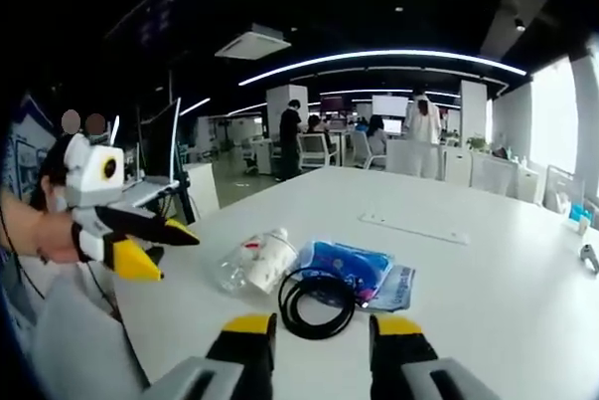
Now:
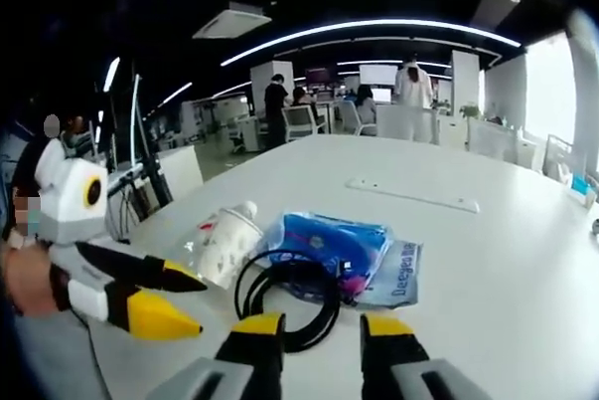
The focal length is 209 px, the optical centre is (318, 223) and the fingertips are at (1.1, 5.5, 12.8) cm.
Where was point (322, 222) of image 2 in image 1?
[342, 249]
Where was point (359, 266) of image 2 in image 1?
[368, 281]
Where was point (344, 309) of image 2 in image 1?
[357, 310]
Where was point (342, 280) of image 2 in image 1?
[356, 291]
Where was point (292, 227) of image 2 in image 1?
[320, 252]
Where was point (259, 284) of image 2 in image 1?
[293, 292]
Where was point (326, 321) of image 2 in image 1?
[345, 318]
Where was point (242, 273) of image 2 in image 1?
[283, 283]
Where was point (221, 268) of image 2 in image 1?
[267, 277]
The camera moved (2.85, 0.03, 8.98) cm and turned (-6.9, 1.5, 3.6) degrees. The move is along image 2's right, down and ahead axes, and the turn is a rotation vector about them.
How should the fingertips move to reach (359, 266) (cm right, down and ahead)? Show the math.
Match in image 1: (368, 281)
Lens distortion: too large to triangulate
Depth by eye ≈ 21.9 cm
Right of the camera = (x − centre x) × depth / focal length = (359 − 318) × 21.9 / 209 = 4.3 cm
Down from the camera = (y − centre y) × depth / focal length = (266 − 223) × 21.9 / 209 = 4.5 cm
Offset = (right, down, depth) − fingertips = (4.3, 4.5, 21.9) − (1.1, 5.5, 12.8) = (3.2, -1.0, 9.1) cm
Between the fingers? no
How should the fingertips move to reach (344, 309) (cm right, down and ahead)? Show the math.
Match in image 1: (357, 310)
Lens distortion: too large to triangulate
Depth by eye ≈ 20.6 cm
Right of the camera ≈ 2.7 cm
Down from the camera ≈ 9.0 cm
Offset = (right, down, depth) − fingertips = (2.7, 9.0, 20.6) − (1.1, 5.5, 12.8) = (1.6, 3.5, 7.8) cm
Between the fingers? no
